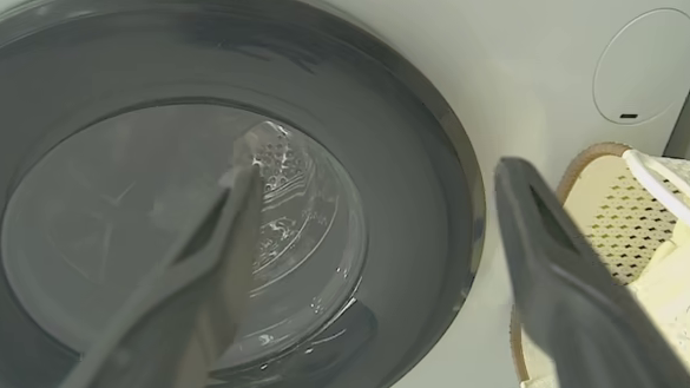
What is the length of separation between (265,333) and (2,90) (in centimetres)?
32.6

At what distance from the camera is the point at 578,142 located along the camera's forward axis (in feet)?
1.659

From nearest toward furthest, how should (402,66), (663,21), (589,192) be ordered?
(402,66) < (663,21) < (589,192)

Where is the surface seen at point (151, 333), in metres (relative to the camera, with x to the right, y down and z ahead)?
(-0.024, 0.017, 0.077)

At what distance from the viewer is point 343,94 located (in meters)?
0.402

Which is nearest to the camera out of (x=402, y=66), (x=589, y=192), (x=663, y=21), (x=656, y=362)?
(x=656, y=362)

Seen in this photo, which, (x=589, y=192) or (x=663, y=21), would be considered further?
(x=589, y=192)

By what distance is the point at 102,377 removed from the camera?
0.232 feet

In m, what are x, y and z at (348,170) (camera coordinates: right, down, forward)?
(0.003, -0.019, 0.466)

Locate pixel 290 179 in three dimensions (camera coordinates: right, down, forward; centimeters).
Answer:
(-4.8, -1.3, 52.7)

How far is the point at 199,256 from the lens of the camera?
0.090 m

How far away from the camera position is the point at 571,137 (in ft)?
1.642

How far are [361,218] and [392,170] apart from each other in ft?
0.256

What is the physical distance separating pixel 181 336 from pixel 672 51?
51.2cm

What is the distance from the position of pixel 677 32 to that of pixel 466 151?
215mm

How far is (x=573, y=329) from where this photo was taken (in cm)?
7.7

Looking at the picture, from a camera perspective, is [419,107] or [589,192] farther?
[589,192]

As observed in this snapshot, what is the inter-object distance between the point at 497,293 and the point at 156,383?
552mm

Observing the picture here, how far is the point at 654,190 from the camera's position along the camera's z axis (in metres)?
0.395

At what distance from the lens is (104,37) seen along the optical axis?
1.125ft

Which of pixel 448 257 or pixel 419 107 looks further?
pixel 448 257

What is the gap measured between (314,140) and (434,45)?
126 millimetres

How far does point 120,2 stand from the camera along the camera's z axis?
32.8 centimetres
